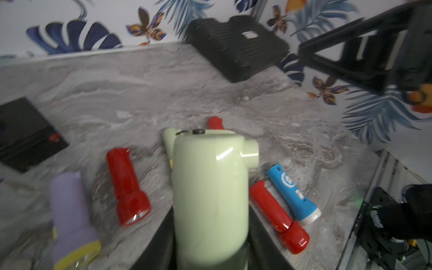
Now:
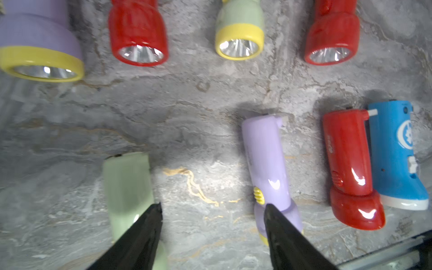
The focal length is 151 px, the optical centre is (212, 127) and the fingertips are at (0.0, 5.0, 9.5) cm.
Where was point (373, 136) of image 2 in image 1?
[278, 188]
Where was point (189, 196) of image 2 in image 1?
out of view
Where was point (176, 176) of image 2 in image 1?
out of view
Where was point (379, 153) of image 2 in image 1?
[285, 196]
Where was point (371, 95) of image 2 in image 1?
[265, 166]
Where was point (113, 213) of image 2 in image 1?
out of view
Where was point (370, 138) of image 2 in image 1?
[278, 189]
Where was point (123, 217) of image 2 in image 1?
out of view
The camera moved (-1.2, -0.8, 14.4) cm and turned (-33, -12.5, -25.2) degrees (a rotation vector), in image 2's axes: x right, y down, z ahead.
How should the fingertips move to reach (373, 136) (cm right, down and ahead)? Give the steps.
In image 1: (278, 188)
Lens distortion: small
Without the rotation = (278, 188) rotated by (33, 12.5, 25.2) degrees = (297, 131)
Disparity in x = 297 - 373 = -76 px
Pixels from centre = 297 - 212 = 85 px
Depth = (focal length × move right - pixels from centre × move ahead) / disparity = (151 × (-1.2) - 85 × 14.4) / (-76) = (-181.2 - 1224) / (-76) = -1405.2 / (-76) = 18.5 cm
Right of the camera = (x - centre x) × depth / focal length = (373 - 212) × 18.5 / 151 = 19.7 cm
Down from the camera = (y - centre y) × depth / focal length = (136 - 127) × 18.5 / 151 = 1.1 cm
Offset = (right, down, depth) - fingertips = (19.7, 1.1, 18.5) - (0.0, 5.0, 9.5) = (19.7, -3.9, 9.0) cm
Would the fingertips close on that exact spot? no
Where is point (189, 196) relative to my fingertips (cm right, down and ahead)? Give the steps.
In image 1: out of view, so can't triangulate
Depth ≈ 16.9 cm
Right of the camera ≈ -2.6 cm
Down from the camera ≈ 7.3 cm
Offset = (right, down, depth) - fingertips = (-2.6, 7.3, 16.9) - (0.0, 5.0, 9.5) = (-2.6, 2.3, 7.4) cm
Would the fingertips close on that exact spot? no
